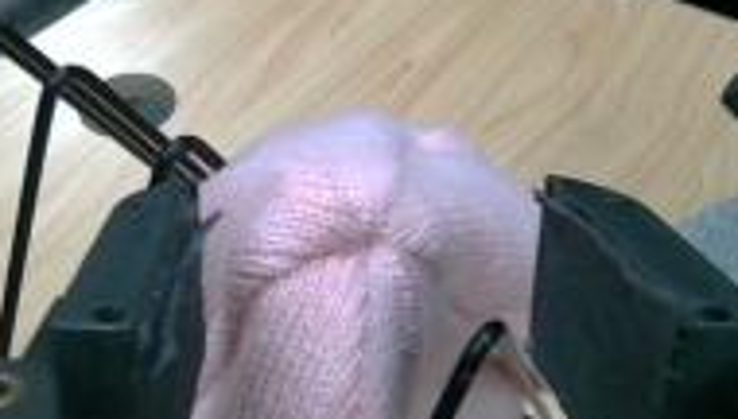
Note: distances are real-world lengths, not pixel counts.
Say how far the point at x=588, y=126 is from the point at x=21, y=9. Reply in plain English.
Just about 1.293 m.

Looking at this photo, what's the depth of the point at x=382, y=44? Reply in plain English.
Around 0.459 m.

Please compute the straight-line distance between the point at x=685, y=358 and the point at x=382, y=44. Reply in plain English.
0.399 m

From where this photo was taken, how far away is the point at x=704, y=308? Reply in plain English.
The depth is 0.076 m.

